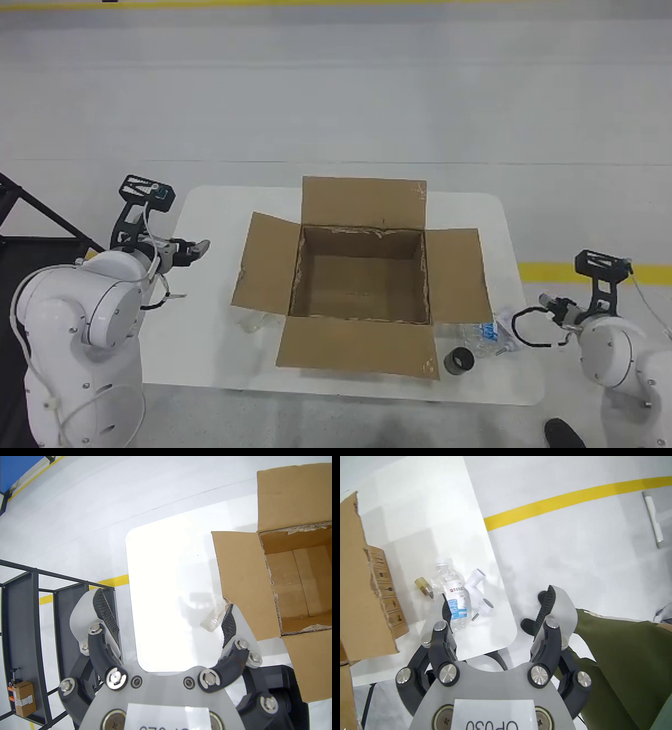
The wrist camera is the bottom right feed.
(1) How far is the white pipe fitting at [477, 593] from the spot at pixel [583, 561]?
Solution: Approx. 0.963 m
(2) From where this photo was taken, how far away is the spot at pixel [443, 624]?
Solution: Approx. 0.089 m
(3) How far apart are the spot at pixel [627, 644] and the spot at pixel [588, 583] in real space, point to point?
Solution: Approx. 0.759 m
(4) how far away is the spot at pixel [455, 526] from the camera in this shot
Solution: Approx. 0.322 m
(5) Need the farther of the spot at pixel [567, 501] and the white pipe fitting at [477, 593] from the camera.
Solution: The spot at pixel [567, 501]
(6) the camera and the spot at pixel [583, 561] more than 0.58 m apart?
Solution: Yes
